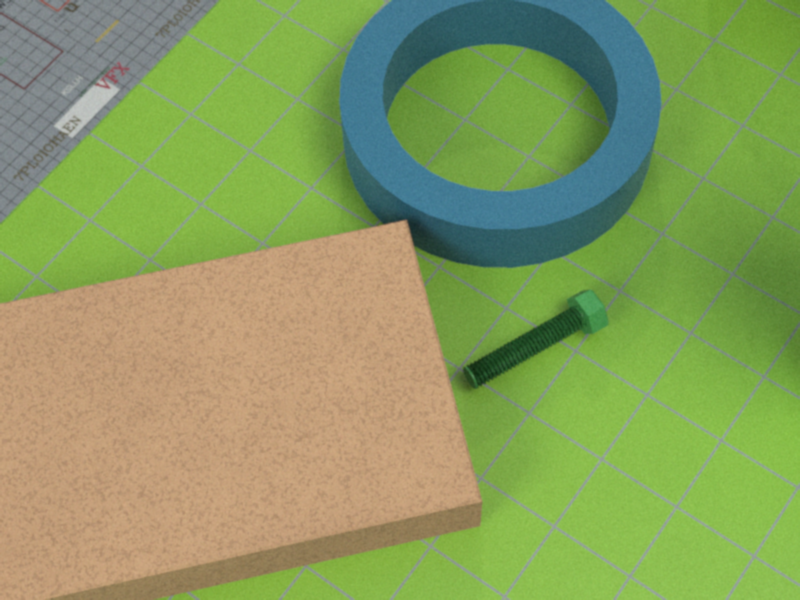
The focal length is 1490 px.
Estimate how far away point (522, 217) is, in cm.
45.8
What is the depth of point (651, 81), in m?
0.481
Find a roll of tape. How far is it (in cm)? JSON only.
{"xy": [500, 215], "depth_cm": 45.8}
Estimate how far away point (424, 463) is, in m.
0.422
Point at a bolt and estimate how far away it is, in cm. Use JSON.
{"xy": [540, 338], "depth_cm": 45.4}
